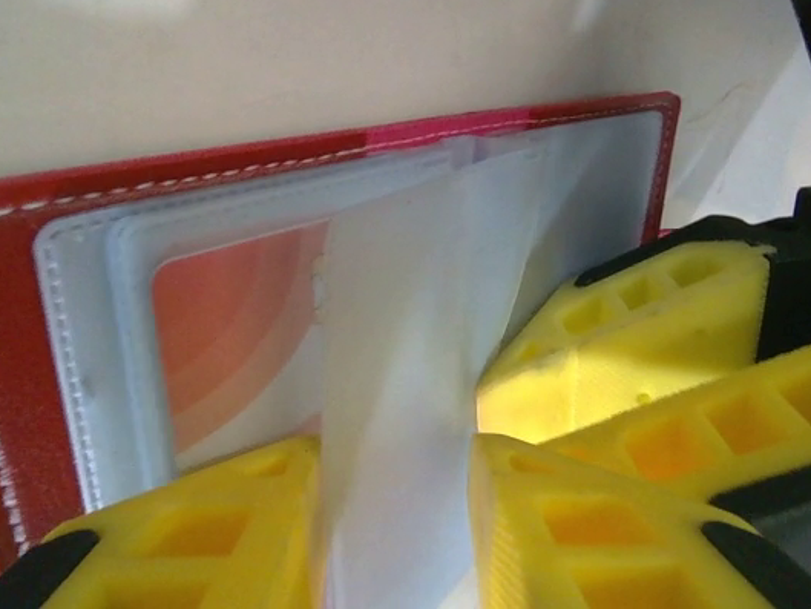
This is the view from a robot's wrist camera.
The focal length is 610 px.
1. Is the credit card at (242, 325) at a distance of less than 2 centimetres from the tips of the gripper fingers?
No.
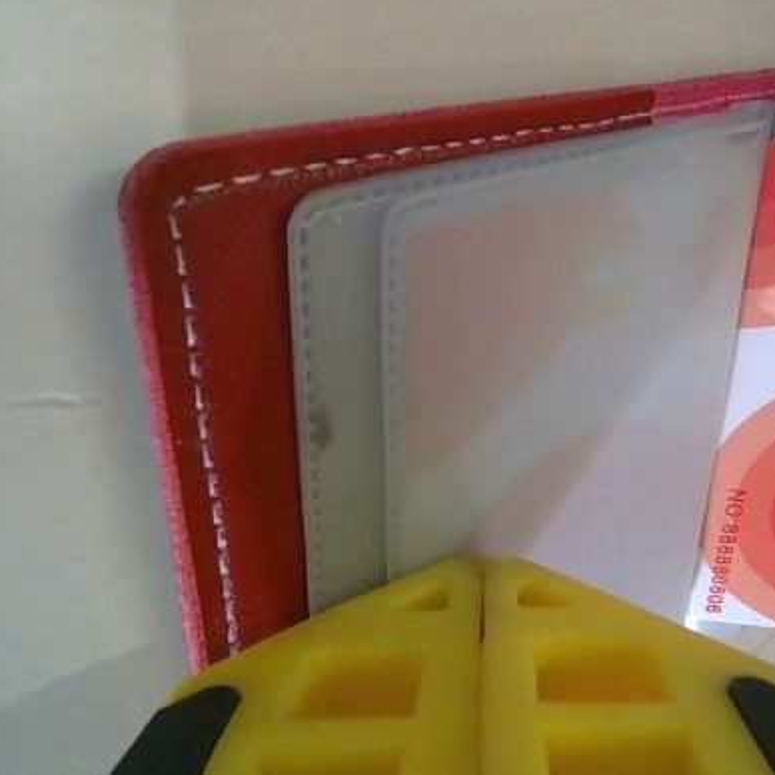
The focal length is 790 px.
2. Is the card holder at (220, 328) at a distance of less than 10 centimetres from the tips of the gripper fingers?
Yes.
